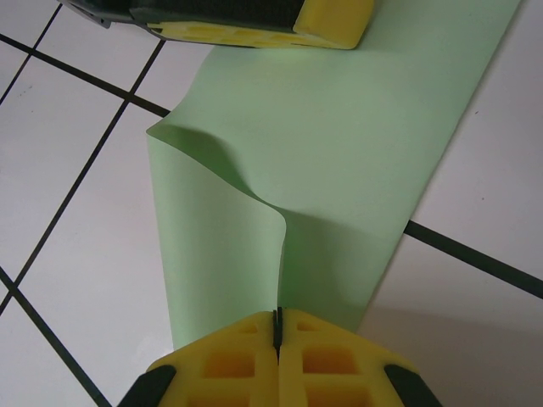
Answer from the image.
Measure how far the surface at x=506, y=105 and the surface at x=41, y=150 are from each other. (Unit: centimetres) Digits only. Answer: 19.6
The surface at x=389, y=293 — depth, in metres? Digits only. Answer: 0.089
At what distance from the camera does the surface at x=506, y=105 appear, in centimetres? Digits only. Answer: 9.0
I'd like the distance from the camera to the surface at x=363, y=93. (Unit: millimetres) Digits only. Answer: 107
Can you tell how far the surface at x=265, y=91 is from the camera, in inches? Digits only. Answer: 4.8
